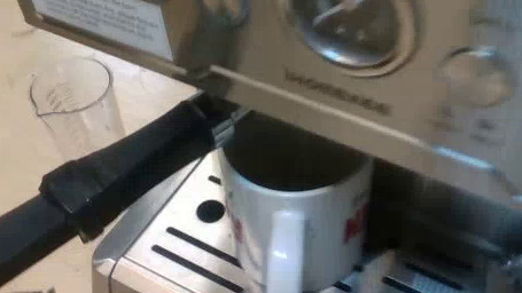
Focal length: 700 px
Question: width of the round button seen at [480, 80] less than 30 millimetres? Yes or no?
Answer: yes

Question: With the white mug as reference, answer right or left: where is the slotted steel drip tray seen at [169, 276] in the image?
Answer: left

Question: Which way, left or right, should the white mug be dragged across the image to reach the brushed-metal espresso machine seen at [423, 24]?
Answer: right

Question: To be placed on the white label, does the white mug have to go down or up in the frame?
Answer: up

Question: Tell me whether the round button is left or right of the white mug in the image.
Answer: right

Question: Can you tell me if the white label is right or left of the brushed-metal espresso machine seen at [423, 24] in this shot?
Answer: left

